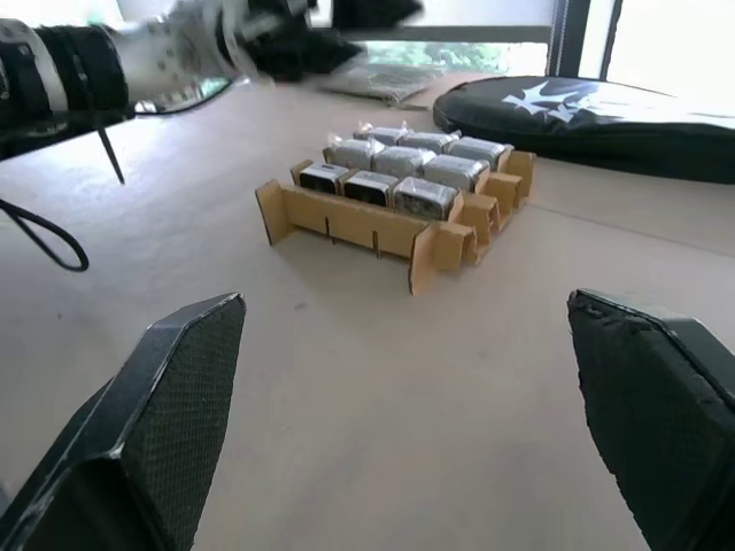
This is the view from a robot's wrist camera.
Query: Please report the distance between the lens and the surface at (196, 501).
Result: Approximately 73 millimetres.
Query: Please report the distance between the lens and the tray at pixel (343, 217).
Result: Approximately 349 millimetres.
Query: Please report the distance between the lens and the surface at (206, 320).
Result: Approximately 81 millimetres.
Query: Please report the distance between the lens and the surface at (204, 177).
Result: Approximately 504 millimetres.
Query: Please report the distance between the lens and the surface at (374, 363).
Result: Approximately 258 millimetres.
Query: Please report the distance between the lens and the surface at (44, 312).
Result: Approximately 327 millimetres.
